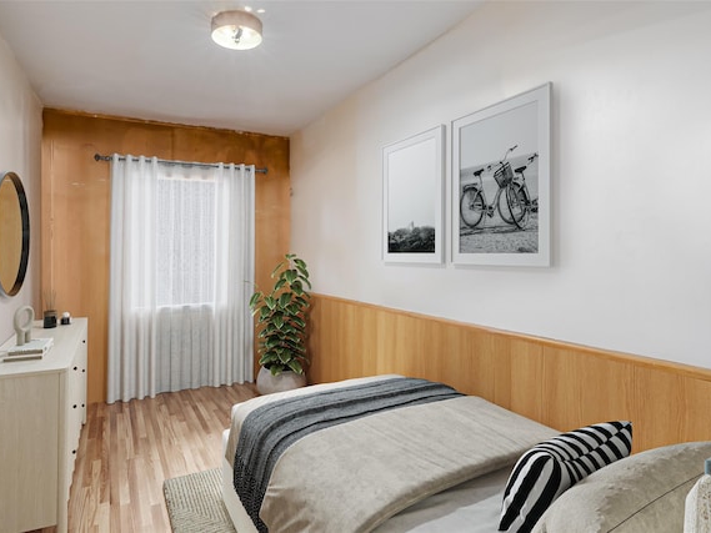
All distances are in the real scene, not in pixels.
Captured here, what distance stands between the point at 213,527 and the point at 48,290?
9.26 ft

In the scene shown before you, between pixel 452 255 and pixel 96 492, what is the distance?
8.04 ft

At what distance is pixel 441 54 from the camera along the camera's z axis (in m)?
2.59

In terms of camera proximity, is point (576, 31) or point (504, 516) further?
point (576, 31)

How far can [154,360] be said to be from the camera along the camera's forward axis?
162 inches

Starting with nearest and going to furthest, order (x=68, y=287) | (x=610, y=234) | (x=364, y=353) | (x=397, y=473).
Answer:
(x=397, y=473)
(x=610, y=234)
(x=364, y=353)
(x=68, y=287)

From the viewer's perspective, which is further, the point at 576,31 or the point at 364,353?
the point at 364,353

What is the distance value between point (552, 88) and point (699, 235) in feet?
2.92

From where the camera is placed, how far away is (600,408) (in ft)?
5.66

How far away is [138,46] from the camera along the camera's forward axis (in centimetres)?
267

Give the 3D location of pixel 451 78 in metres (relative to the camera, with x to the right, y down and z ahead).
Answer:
(0.55, -1.09, 2.51)

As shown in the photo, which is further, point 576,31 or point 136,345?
point 136,345

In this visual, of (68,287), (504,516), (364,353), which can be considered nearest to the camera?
(504,516)

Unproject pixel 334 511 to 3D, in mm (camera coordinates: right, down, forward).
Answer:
(-65, 737, 1302)

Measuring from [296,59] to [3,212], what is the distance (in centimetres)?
200

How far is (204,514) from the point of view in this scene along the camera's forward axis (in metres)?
2.25

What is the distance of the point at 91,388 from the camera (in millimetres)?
3951

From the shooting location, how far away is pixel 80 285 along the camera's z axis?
3910 mm

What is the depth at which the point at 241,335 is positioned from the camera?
4.52 metres

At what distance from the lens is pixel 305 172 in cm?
442

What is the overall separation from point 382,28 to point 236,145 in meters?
2.52

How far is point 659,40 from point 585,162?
47 cm

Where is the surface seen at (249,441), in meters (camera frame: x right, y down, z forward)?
(-0.47, 0.78, 1.91)
